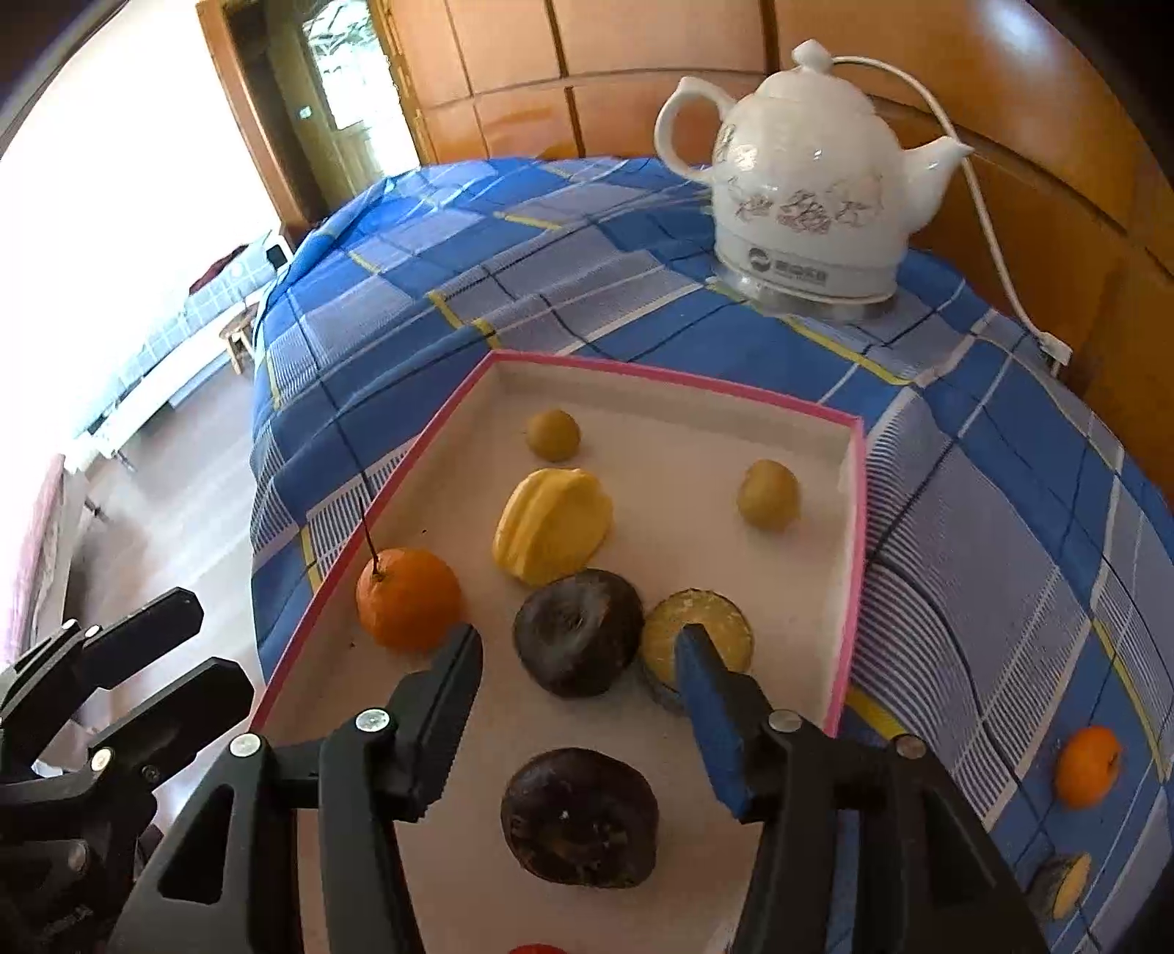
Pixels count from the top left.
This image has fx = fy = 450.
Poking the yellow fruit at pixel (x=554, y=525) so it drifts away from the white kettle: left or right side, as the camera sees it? right
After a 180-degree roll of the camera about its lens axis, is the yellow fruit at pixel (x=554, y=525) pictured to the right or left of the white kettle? right
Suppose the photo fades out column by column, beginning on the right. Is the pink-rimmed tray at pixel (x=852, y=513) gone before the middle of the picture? yes
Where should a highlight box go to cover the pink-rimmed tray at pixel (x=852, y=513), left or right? right
